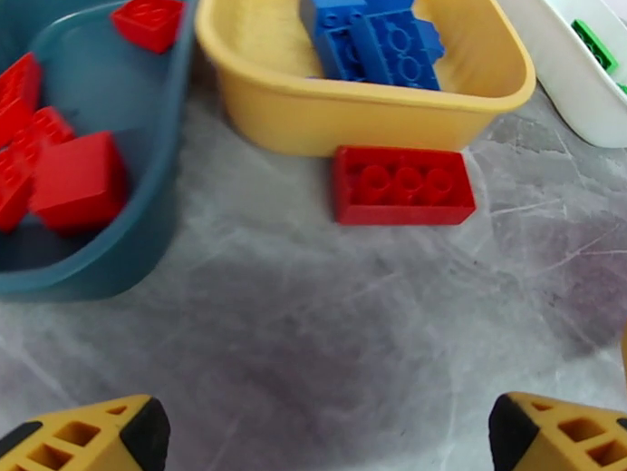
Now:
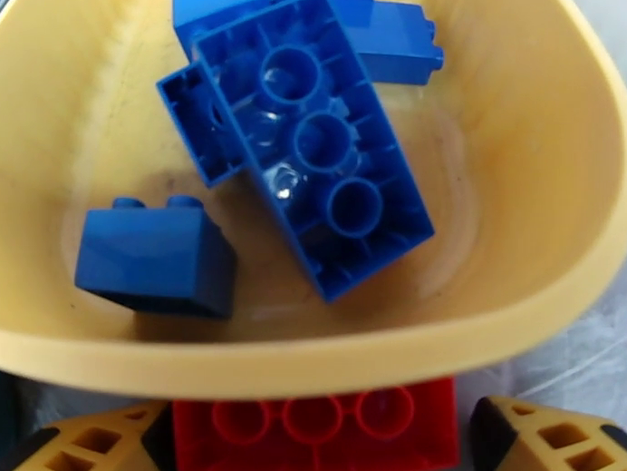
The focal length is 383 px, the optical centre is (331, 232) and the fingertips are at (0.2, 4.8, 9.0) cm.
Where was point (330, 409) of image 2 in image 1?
[416, 178]
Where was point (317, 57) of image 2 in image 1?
[408, 36]
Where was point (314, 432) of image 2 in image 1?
[411, 187]
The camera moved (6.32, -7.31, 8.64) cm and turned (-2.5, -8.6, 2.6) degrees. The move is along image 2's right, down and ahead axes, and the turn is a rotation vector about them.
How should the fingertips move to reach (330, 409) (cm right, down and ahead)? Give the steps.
Same point in image 1: (416, 178)
Lens distortion: small
With the camera's turn undone = (416, 178) rotated by (2.5, 8.6, -2.6) degrees = (477, 153)
Disparity in y = 153 - 409 = -256 px
Pixels from centre = 153 - 232 = -79 px
Depth = (focal length · move down - pixels from centre · move ahead) / disparity = (383 · (-7.31) - (-79) · 8.64) / (-256) = (-2799.73 - (-682.56)) / (-256) = -2117.17 / (-256) = 8.3 cm
Right of the camera ≈ 0.0 cm
Down from the camera ≈ 4.1 cm
Offset = (right, down, depth) - fingertips = (0.0, 4.1, 8.3) - (0.2, 4.8, 9.0) = (-0.2, -0.7, -0.7) cm
Is that point where the fingertips would close? yes
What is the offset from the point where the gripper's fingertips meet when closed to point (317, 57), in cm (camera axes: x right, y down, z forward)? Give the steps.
Same point in image 1: (408, 36)
Lens distortion: too large to triangulate
Depth by eye ≈ 8.1 cm
Right of the camera ≈ -0.3 cm
Down from the camera ≈ -4.0 cm
Offset = (right, down, depth) - fingertips = (-0.3, -4.0, 8.1) - (0.2, 4.8, 9.0) = (-0.5, -8.8, -0.9) cm
Is that point where the fingertips would close? no
